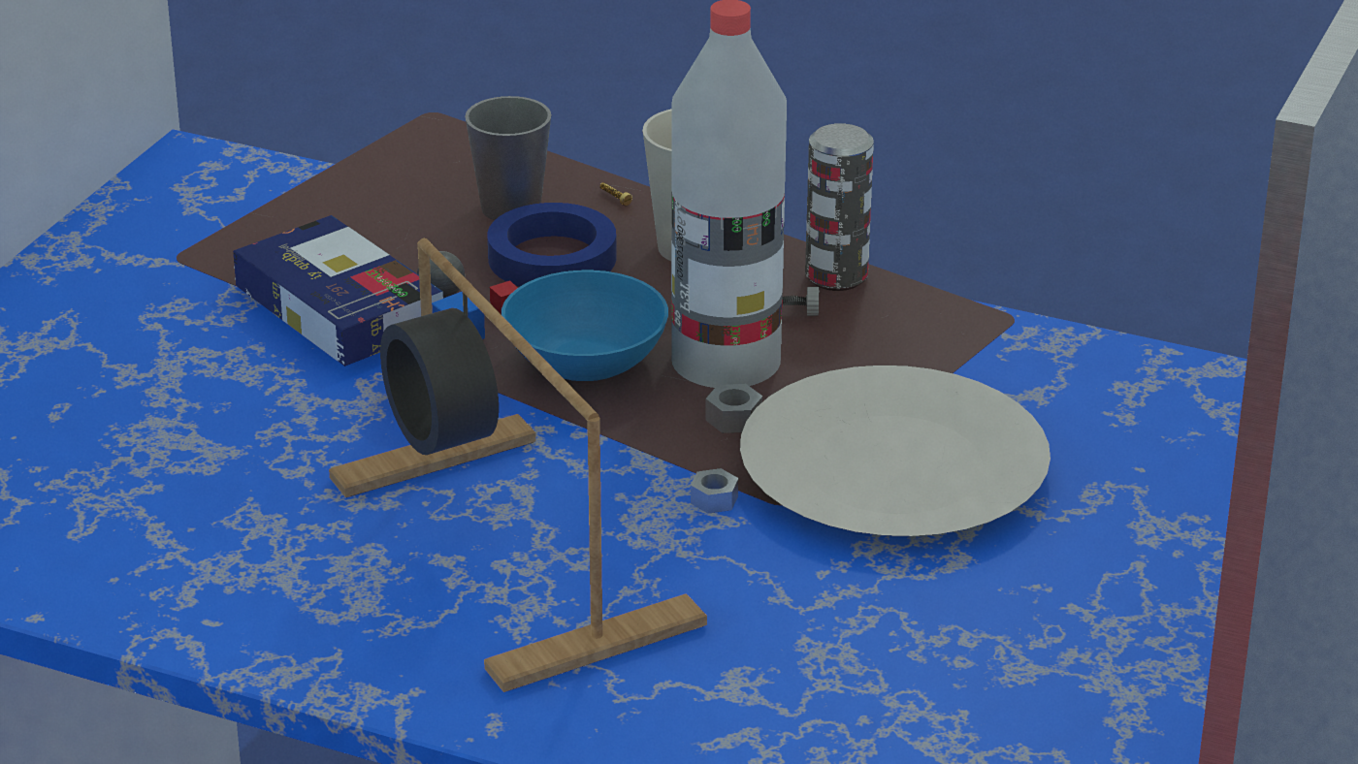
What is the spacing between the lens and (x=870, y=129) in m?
4.452

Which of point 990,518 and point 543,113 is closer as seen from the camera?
point 990,518

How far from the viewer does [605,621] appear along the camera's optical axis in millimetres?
2129

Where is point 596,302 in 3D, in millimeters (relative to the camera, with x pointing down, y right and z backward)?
(-65, -68, -2478)

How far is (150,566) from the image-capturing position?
2205 mm

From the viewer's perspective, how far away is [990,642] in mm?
2130

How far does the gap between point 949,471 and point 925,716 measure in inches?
11.59

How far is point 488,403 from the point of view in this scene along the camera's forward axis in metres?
2.165

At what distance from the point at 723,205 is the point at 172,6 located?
104.66 inches

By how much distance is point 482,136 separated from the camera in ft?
8.493

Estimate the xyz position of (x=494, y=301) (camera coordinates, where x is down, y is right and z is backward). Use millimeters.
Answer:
(-67, -153, -2507)

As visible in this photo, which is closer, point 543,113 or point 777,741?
point 777,741

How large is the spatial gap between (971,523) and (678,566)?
21.7 cm

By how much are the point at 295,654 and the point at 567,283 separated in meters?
0.483

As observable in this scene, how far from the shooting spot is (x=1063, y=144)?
14.476 ft

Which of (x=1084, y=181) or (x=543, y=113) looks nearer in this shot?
(x=543, y=113)

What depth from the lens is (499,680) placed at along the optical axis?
2079 mm
